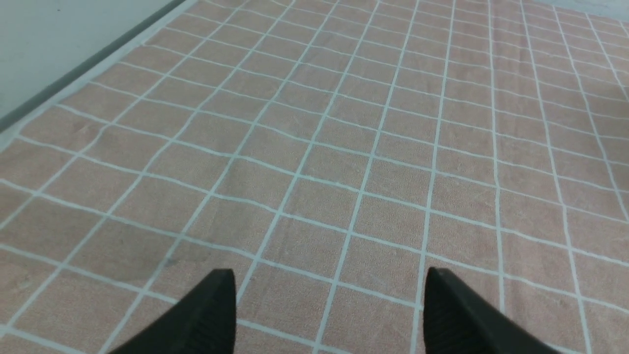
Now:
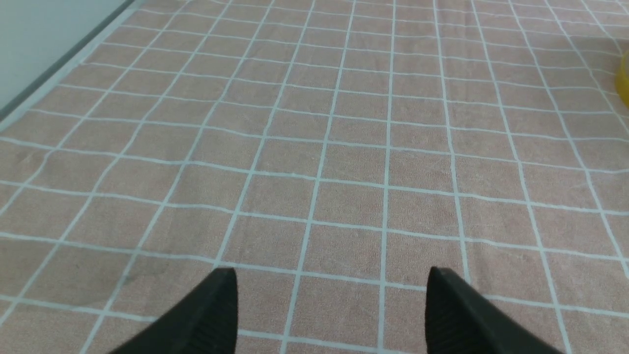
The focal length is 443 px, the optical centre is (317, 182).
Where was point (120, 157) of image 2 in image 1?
[173, 141]
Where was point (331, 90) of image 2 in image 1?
[381, 106]
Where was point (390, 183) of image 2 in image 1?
[432, 206]
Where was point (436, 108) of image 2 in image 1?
[484, 139]
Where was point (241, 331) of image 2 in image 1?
[273, 331]
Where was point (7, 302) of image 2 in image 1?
[53, 266]
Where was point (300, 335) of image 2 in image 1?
[332, 344]
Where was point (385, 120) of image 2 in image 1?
[432, 143]
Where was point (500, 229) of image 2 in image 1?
[539, 271]
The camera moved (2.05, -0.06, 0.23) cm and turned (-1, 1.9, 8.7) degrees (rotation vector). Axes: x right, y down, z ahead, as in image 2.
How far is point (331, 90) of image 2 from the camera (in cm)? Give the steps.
Same point in image 1: (381, 106)
Lens distortion: small
Without the rotation = (381, 106) rotated by (1, -1.9, -8.7) degrees = (354, 91)
Disparity in x = 354 − 331 = 23 px
Pixels from centre = 354 − 317 = 37 px
Depth = (focal length × move right − pixels from centre × move ahead) / disparity = (443 × 2.05 − 37 × 0.23) / 23 = (908.15 − 8.51) / 23 = 899.64 / 23 = 39.1 cm
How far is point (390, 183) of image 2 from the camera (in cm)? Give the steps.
Same point in image 1: (432, 206)
Lens distortion: small
Without the rotation = (432, 206) rotated by (1, -1.9, -8.7) degrees = (418, 182)
Disparity in x = 418 − 390 = 28 px
Pixels from centre = 418 − 317 = 101 px
Depth = (focal length × move right − pixels from centre × move ahead) / disparity = (443 × 2.05 − 101 × 0.23) / 28 = (908.15 − 23.23) / 28 = 884.92 / 28 = 31.6 cm
